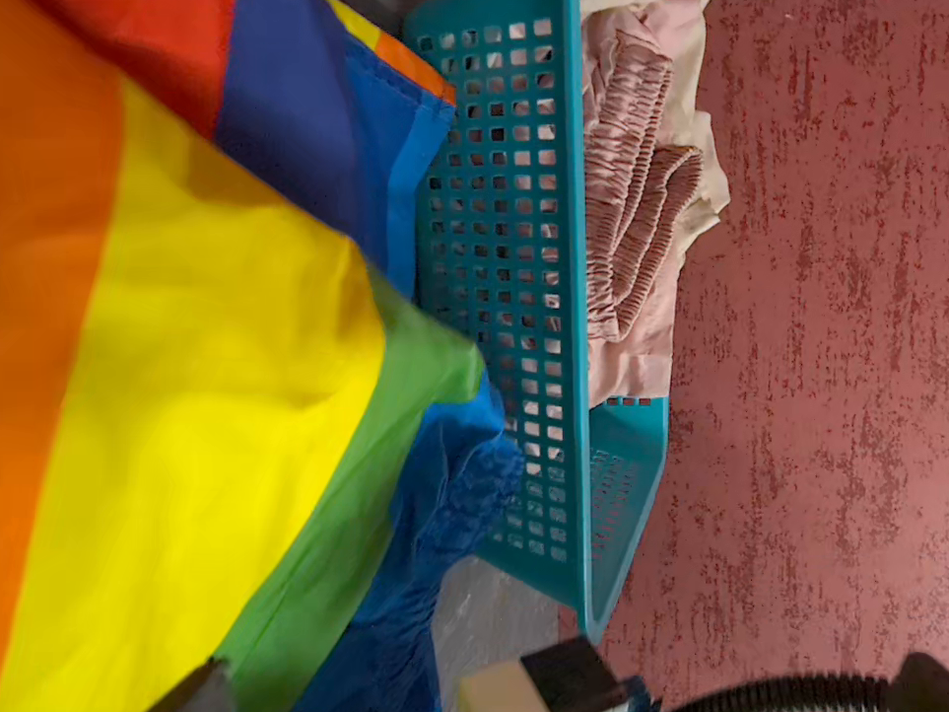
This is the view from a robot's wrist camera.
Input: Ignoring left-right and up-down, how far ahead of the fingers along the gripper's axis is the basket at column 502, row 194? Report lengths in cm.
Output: approx. 25.2 cm
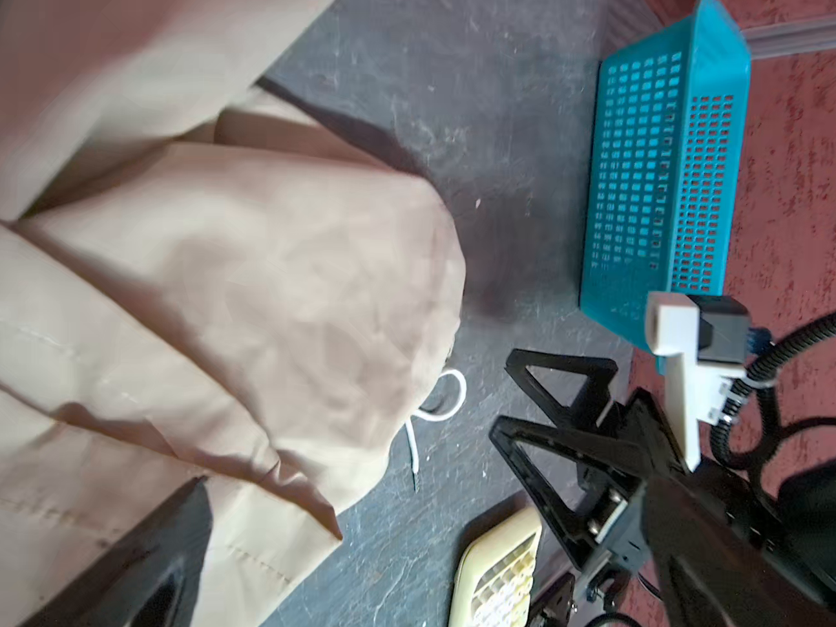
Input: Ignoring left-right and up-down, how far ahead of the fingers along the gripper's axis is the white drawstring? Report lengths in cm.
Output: approx. 20.5 cm
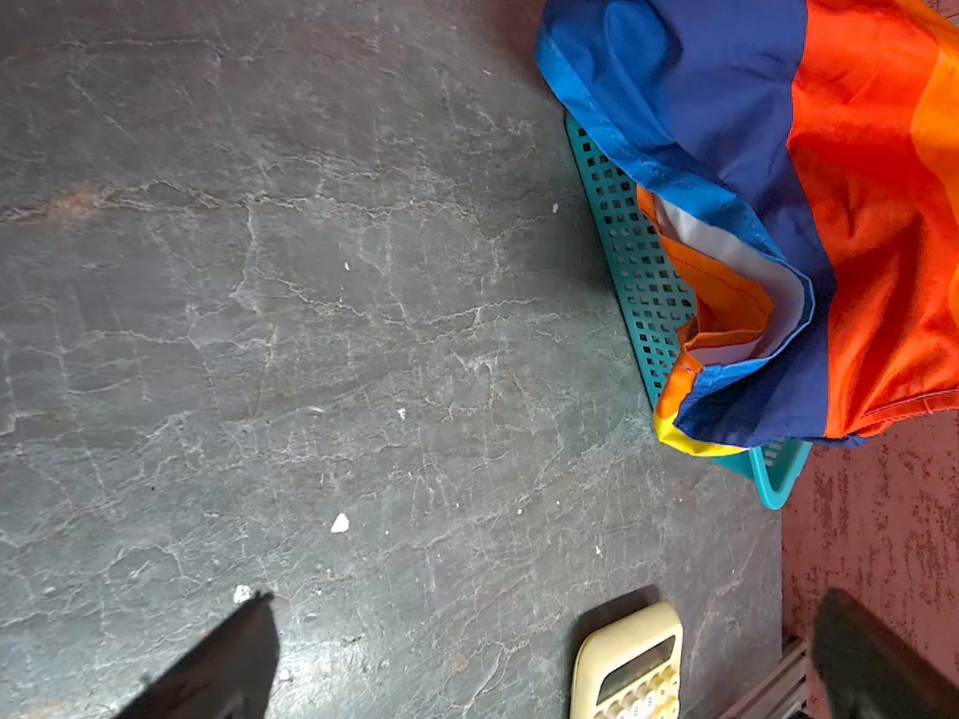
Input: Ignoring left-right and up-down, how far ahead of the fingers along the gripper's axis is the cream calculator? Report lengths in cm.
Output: approx. 17.1 cm
